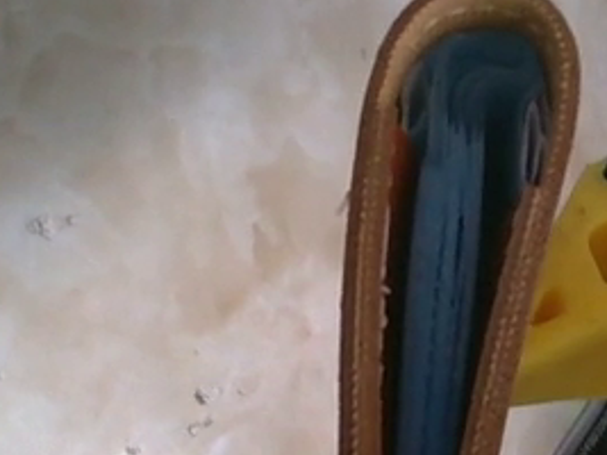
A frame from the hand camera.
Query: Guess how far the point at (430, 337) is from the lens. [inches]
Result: The point at (430, 337) sits about 3.0 inches away.
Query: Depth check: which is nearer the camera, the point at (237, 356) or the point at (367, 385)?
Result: Looks like the point at (367, 385).
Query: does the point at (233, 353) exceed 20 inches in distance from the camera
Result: no
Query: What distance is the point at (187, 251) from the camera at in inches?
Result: The point at (187, 251) sits about 11.5 inches away.
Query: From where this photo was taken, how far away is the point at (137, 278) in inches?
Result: The camera is 11.0 inches from the point at (137, 278).
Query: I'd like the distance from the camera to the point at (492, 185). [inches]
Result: I'd estimate 3.2 inches.
